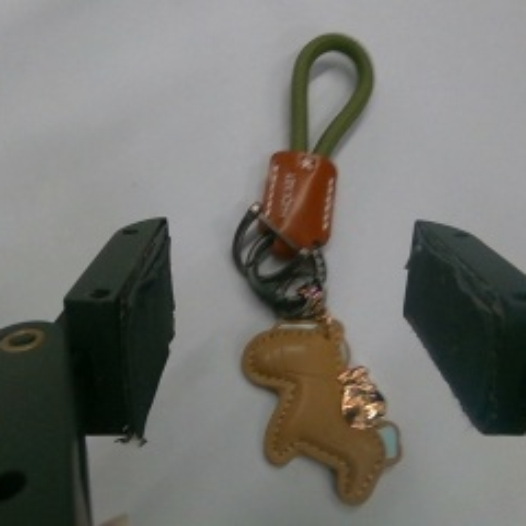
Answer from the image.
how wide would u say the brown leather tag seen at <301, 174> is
Roughly 2.3 cm
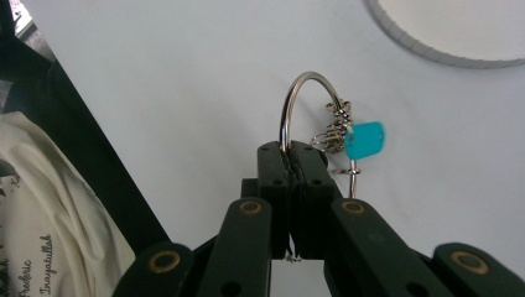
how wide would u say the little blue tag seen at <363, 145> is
Roughly 2.9 cm
